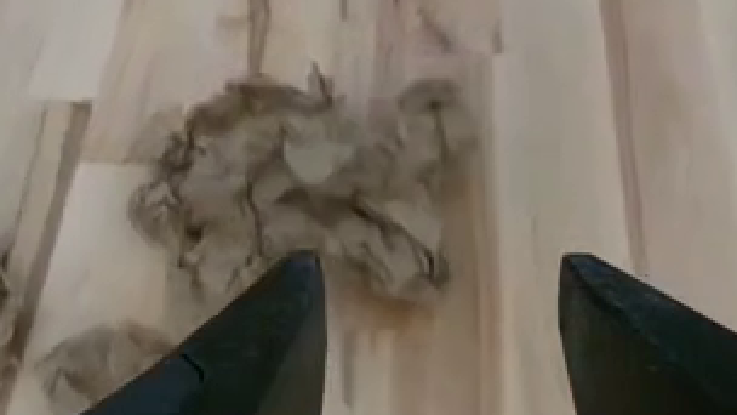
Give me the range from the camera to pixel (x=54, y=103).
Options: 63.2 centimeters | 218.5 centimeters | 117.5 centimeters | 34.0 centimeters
34.0 centimeters
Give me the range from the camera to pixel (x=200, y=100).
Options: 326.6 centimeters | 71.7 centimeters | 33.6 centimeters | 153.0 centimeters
33.6 centimeters
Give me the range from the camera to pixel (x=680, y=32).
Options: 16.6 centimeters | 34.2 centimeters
34.2 centimeters
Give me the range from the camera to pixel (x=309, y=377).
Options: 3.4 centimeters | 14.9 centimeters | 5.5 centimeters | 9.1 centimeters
9.1 centimeters
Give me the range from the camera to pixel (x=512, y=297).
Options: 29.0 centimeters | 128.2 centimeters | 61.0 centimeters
29.0 centimeters
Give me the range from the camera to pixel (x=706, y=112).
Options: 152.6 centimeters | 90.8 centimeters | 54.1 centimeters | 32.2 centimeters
32.2 centimeters
